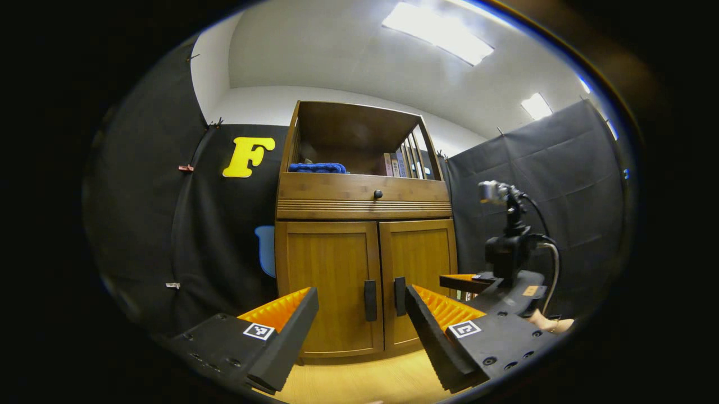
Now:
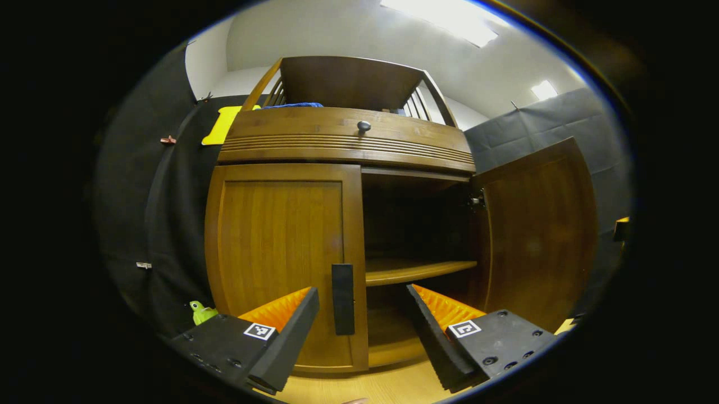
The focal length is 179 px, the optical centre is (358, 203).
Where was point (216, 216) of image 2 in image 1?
[284, 257]
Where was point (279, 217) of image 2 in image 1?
[330, 256]
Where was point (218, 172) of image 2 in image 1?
[280, 226]
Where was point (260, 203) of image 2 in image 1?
[317, 248]
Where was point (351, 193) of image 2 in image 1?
[371, 239]
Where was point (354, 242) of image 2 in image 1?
[374, 267]
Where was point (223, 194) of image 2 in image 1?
[288, 243]
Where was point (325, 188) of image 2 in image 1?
[356, 237]
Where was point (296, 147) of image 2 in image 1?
[335, 210]
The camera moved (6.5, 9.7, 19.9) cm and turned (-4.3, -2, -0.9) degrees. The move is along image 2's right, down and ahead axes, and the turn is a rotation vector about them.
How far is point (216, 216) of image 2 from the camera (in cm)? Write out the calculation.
Same point in image 1: (284, 257)
Lens distortion: too large to triangulate
Depth by eye ≈ 23.7 cm
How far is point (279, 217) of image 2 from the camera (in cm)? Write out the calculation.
Same point in image 1: (330, 256)
Lens distortion: too large to triangulate
Depth by eye ≈ 26.5 cm
